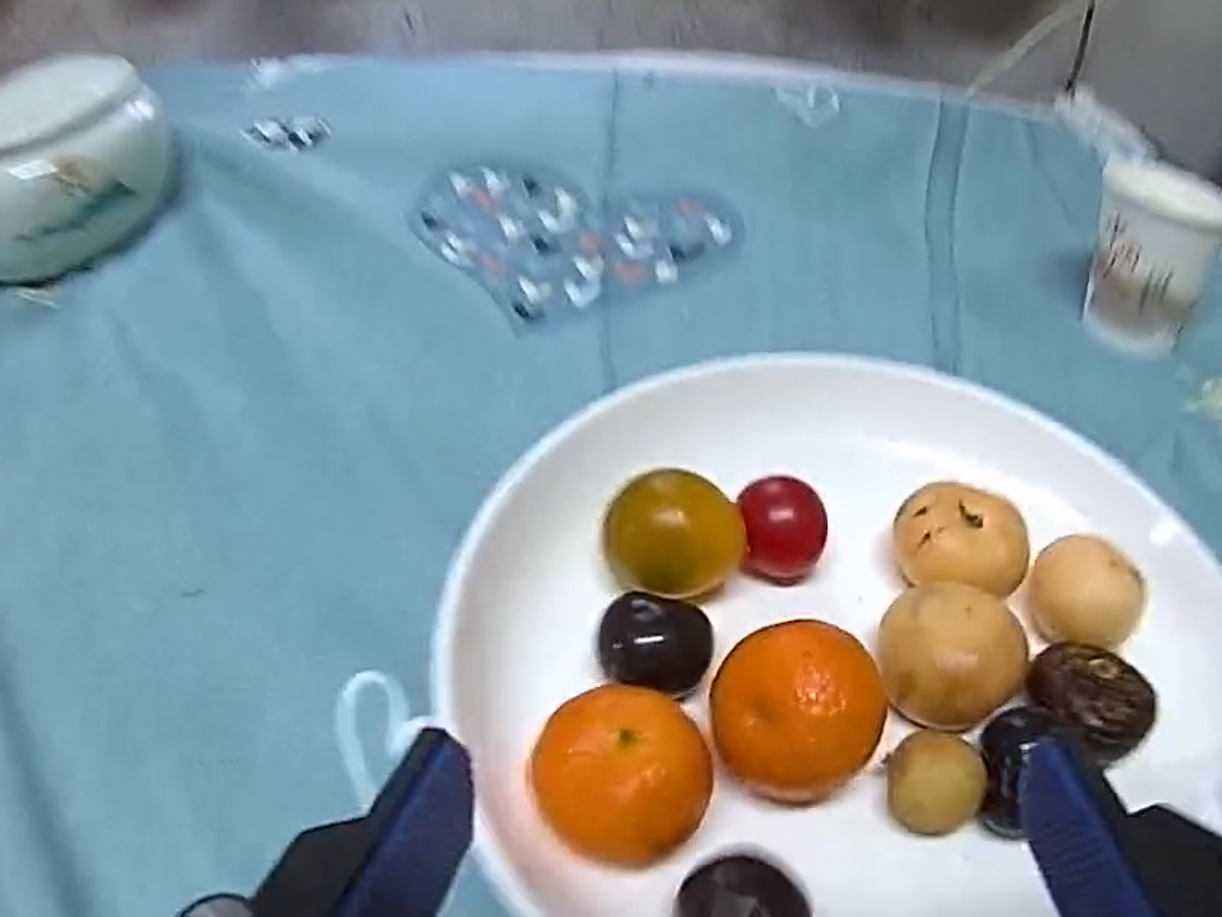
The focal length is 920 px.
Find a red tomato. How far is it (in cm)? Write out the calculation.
Pixel: (783, 526)
Opposite edges: (778, 475), (790, 584)
Size in the image = √((790 - 778)² + (584 - 475)²) = 110 px
Physical size ≈ 3.4 cm
Depth = focal length · physical size / size in the image = 920 · 3.4 / 110 = 28.4 cm
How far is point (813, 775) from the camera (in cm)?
22.2
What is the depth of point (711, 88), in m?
0.551
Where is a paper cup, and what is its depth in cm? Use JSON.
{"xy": [1157, 254], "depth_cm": 39.3}
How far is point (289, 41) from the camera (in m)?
0.888
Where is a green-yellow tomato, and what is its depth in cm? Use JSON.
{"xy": [674, 530], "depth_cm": 26.0}
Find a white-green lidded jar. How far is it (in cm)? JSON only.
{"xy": [59, 172], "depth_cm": 32.0}
